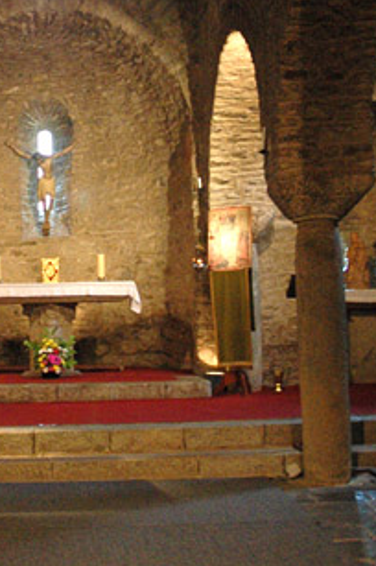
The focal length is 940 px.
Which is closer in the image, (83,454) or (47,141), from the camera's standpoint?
(83,454)

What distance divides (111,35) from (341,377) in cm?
840

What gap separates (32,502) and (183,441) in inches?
77.5

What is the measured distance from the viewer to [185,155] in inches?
559

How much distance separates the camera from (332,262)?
27.3 ft

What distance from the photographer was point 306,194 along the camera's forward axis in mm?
8166

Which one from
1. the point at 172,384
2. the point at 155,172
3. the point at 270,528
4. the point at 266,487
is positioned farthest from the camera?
the point at 155,172

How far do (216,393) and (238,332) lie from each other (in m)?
1.02

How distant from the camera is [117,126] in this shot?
50.4ft

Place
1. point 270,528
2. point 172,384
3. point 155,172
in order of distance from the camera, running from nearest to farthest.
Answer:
point 270,528 < point 172,384 < point 155,172

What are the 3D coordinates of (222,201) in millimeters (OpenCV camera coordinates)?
(439, -1066, 12388)

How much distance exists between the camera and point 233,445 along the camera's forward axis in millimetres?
9142

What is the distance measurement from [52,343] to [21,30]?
18.3ft

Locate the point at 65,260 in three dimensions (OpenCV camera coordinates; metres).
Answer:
(-2.02, -0.36, 15.45)

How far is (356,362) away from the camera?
44.5 ft

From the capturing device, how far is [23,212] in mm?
15580

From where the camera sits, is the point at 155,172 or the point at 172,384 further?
the point at 155,172

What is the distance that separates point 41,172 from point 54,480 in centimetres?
814

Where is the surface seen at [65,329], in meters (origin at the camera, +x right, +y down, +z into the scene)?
(-1.65, 0.61, 12.70)

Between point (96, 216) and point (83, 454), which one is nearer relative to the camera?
point (83, 454)

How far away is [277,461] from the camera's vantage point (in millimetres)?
8577

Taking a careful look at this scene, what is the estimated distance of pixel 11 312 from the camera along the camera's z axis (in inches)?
594

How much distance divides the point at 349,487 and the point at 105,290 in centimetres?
526
